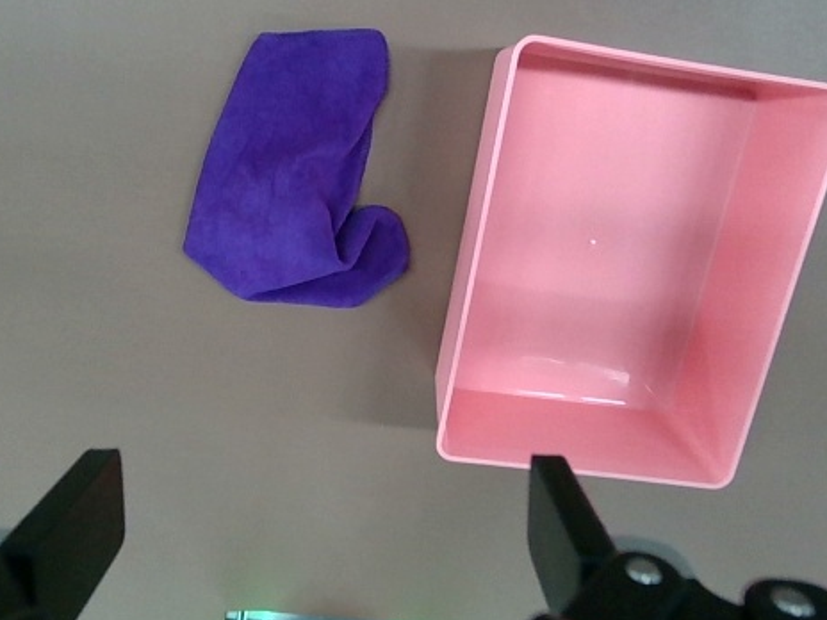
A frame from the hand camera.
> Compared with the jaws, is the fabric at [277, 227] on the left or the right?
Left.
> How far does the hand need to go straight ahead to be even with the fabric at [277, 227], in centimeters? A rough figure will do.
About 40 cm.
